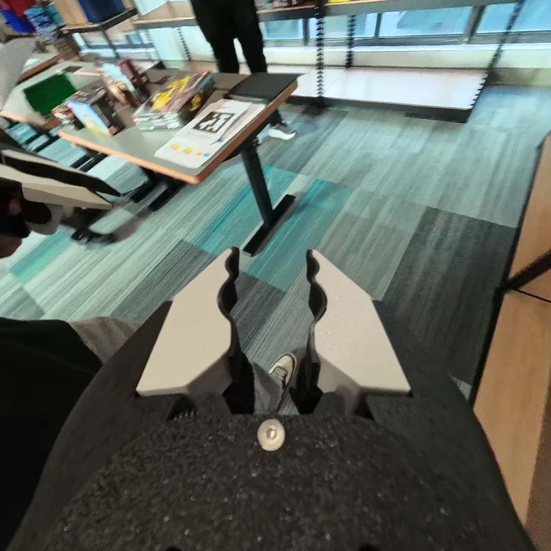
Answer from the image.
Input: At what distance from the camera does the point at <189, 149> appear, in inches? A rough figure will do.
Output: 38 inches
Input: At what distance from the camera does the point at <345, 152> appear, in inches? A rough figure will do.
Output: 73 inches
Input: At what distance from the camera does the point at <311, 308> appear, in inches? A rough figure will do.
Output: 4 inches
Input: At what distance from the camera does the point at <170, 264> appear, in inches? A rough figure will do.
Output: 63 inches
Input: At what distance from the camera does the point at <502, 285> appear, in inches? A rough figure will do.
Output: 42 inches
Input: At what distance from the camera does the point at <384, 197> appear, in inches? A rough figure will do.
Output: 61 inches
